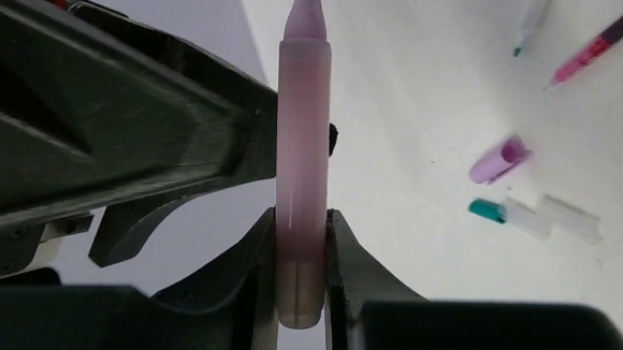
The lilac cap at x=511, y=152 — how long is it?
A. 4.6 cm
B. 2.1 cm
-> A.
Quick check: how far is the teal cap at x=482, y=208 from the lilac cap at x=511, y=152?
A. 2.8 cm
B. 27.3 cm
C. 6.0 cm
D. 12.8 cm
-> C.
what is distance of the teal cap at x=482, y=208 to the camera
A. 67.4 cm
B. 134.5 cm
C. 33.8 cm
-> C.
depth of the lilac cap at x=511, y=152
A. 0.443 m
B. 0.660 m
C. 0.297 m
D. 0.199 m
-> C.
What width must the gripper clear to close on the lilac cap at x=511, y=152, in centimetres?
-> 2.0 cm.
